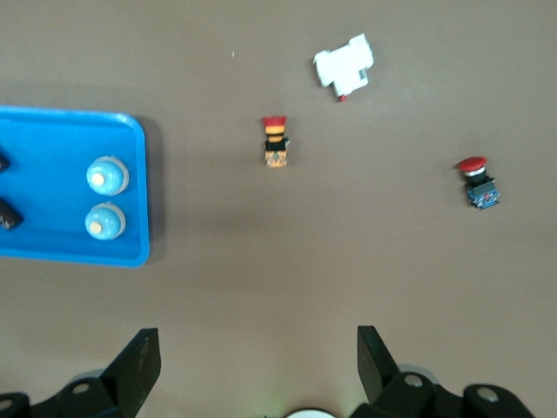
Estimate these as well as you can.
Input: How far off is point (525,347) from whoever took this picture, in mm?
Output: approx. 615 mm
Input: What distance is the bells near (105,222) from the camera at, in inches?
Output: approx. 22.3 in
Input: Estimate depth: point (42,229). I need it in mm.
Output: approx. 622 mm
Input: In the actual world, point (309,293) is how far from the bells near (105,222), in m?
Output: approx. 0.377 m
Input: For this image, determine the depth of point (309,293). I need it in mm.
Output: approx. 619 mm
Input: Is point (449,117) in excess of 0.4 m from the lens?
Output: yes
